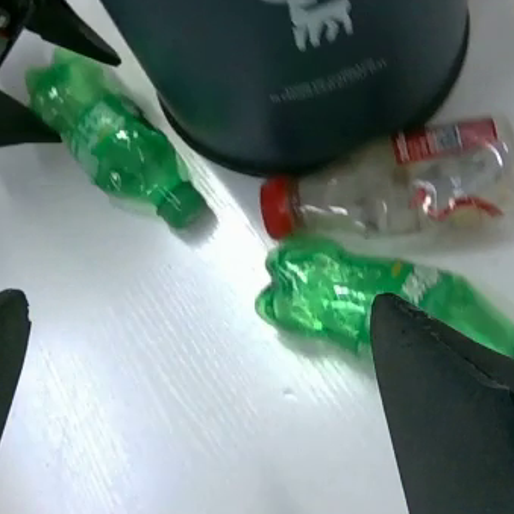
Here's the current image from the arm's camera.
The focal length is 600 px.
Q: What's the straight-line gap from fingertip to the green bottle seen at <123, 153>? Reply in plain English.
A: About 11.0 inches.
